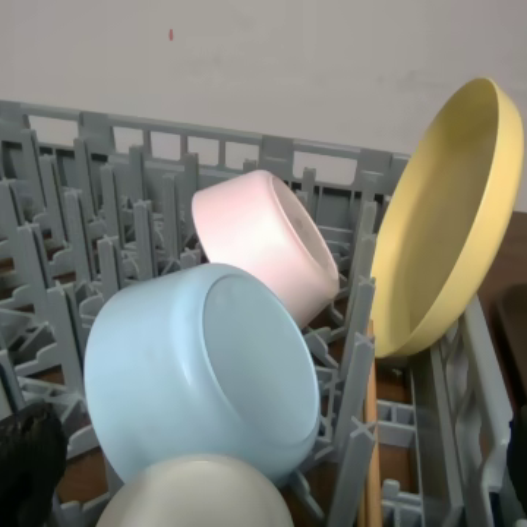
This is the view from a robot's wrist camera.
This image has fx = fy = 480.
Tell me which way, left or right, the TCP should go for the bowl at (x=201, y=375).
left

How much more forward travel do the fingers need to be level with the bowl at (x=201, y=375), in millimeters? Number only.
71

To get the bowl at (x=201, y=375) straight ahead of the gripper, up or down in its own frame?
down

